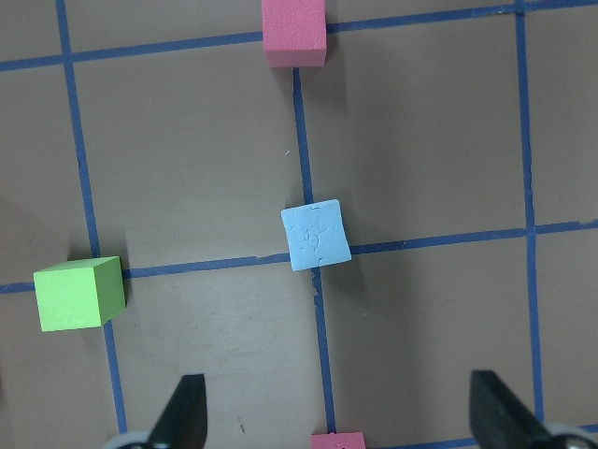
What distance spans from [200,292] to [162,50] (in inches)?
10.40

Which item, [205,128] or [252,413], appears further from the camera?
[252,413]

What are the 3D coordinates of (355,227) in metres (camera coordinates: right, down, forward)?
(0.058, 0.005, 0.478)

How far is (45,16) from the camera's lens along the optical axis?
1.496ft

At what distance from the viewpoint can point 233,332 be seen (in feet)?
1.607

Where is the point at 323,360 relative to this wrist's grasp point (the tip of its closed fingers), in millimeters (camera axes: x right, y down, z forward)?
(12, 97, 332)

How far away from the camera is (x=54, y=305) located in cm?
42.5

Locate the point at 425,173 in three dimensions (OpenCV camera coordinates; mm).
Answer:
(134, -55, 472)

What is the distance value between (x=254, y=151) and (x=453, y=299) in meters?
0.276

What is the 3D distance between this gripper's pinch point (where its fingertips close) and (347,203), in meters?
0.327

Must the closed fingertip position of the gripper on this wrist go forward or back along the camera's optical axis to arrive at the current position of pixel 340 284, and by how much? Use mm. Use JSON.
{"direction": "forward", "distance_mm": 324}

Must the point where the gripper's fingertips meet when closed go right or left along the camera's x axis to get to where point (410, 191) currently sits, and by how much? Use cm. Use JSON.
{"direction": "right", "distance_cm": 10.6}

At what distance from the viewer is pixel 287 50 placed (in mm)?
409

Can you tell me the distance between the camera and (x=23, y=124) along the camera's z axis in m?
0.467

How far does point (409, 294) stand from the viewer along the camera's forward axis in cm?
48.5

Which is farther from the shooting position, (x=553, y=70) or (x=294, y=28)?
(x=553, y=70)

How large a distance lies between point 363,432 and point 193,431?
42.4 centimetres

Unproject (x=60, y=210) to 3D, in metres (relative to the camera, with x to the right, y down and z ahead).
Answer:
(-0.268, -0.014, 0.477)

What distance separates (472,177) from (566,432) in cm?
31.9

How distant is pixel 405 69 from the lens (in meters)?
0.461

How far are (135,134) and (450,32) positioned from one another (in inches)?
13.97

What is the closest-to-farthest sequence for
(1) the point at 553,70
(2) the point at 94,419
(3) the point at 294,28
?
(3) the point at 294,28 → (1) the point at 553,70 → (2) the point at 94,419

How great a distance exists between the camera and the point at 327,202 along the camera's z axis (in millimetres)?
429

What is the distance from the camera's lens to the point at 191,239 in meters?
0.480

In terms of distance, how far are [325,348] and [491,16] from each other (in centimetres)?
40.2

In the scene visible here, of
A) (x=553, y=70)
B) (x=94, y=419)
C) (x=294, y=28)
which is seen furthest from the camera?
(x=94, y=419)
